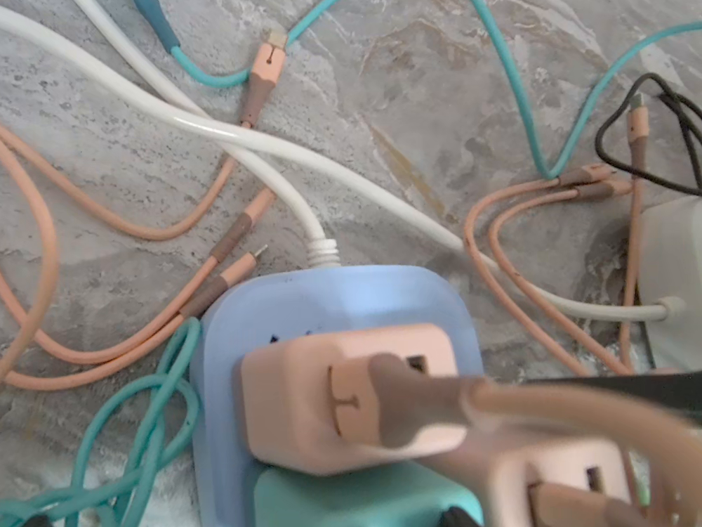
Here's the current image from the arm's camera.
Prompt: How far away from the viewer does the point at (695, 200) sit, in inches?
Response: 10.0 in

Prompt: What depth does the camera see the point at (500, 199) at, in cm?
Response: 23.7 cm

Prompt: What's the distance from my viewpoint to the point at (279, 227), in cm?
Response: 18.1 cm

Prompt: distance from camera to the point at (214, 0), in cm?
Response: 18.4 cm

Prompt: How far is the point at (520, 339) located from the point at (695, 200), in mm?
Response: 102 mm

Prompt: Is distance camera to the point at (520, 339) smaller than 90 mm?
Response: no

